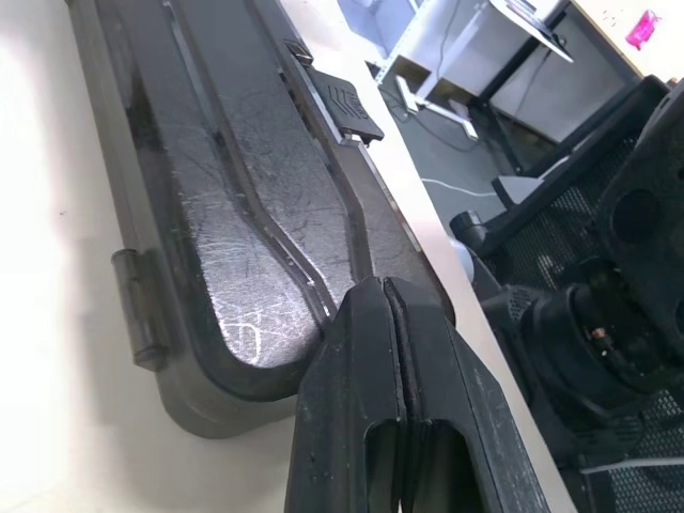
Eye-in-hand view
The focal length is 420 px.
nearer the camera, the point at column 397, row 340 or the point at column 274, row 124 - The point at column 397, row 340.
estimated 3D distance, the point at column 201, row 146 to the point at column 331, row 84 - 3.1 inches.
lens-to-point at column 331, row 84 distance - 6.5 inches.
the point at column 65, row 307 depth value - 3.9 inches.
